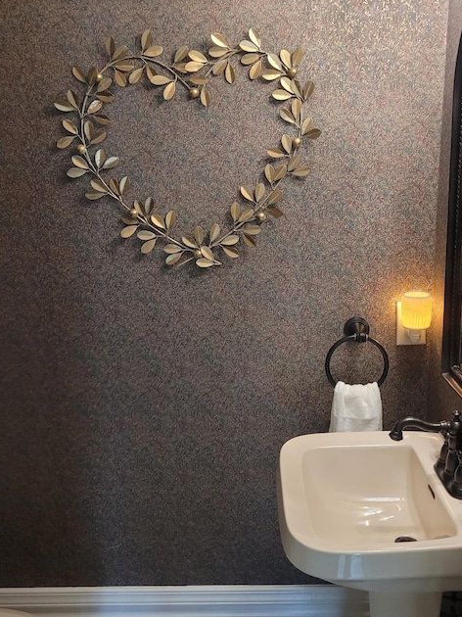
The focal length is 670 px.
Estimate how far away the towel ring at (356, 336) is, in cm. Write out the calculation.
Opposite edges: (351, 317), (380, 387)
Real span: about 22.3 cm
Span in the image = sqrt((380 - 351)^2 + (387 - 317)^2) = 76 px
Distance = focal length * real span / span in the image = 670 * 22.3 / 76 = 196.6 cm
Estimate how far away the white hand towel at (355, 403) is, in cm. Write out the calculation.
Opposite edges: (331, 408), (382, 407)
Real span: about 14.8 cm
Span in the image = sqrt((382 - 331)^2 + (408 - 407)^2) = 51 px
Distance = focal length * real span / span in the image = 670 * 14.8 / 51 = 194.4 cm
